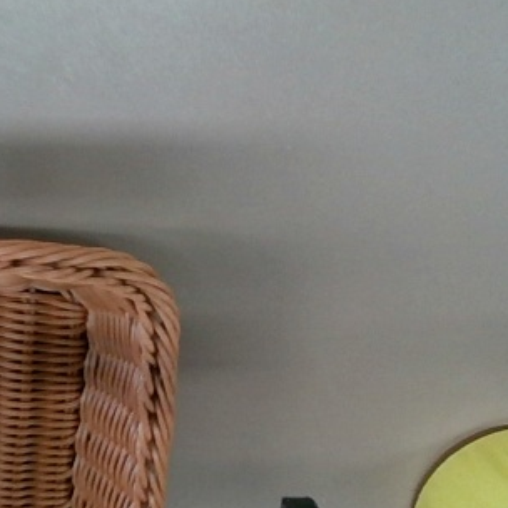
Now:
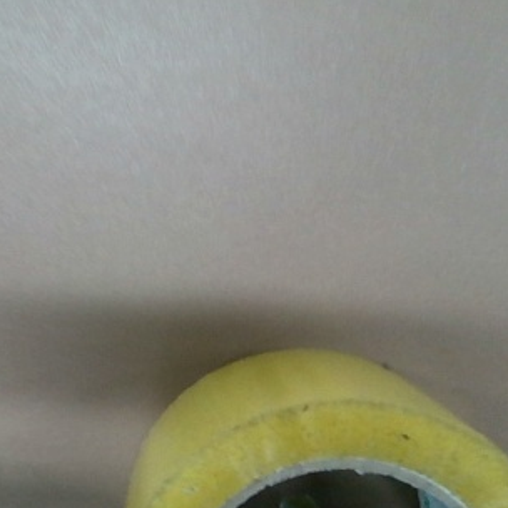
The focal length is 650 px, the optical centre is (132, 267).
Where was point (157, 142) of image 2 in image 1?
[443, 334]
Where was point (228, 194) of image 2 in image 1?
[477, 354]
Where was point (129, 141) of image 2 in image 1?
[429, 336]
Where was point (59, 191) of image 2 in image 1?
[393, 365]
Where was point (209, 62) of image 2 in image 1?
[471, 292]
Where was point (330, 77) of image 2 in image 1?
out of view
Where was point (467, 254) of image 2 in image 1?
out of view
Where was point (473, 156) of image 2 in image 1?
out of view
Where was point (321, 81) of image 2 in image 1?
out of view
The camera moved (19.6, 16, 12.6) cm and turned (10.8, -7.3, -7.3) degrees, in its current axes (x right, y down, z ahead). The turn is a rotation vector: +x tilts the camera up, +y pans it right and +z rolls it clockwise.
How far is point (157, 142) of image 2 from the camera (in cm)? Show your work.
Same point in image 1: (443, 334)
Lens distortion: small
With the camera's turn undone = (443, 334) rotated by (-10.8, 7.3, 7.3) degrees = (549, 522)
Parallax in x = 549 - 157 = 392 px
Pixels from centre = 549 - 132 = 417 px
Depth = (focal length * move right - pixels from centre * move ahead) / parallax = (650 * 19.6 - 417 * 12.6) / 392 = (12740 - 5254.2) / 392 = 7485.8 / 392 = 19.1 cm
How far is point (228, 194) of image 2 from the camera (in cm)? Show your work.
Same point in image 1: (477, 354)
Lens distortion: small
With the camera's turn undone = (477, 354) rotated by (-10.8, 7.3, 7.3) degrees = (590, 553)
Parallax in x = 590 - 228 = 362 px
Pixels from centre = 590 - 132 = 458 px
Depth = (focal length * move right - pixels from centre * move ahead) / parallax = (650 * 19.6 - 458 * 12.6) / 362 = (12740 - 5770.8) / 362 = 6969.2 / 362 = 19.3 cm
